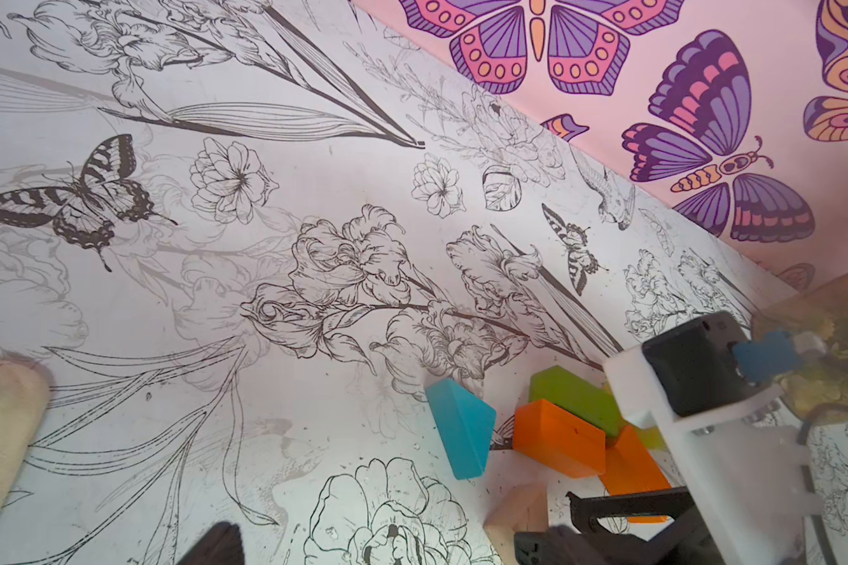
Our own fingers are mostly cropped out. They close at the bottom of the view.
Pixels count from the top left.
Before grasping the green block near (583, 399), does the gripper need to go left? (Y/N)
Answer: N.
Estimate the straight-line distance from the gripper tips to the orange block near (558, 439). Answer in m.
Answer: Approx. 0.231 metres.
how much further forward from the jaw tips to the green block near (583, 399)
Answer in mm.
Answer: Approx. 196 millimetres.
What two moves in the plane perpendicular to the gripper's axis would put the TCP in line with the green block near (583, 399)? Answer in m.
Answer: Right by 0.141 metres, then down by 0.116 metres.
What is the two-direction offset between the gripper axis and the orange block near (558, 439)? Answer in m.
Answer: Right by 0.111 metres, then down by 0.121 metres.
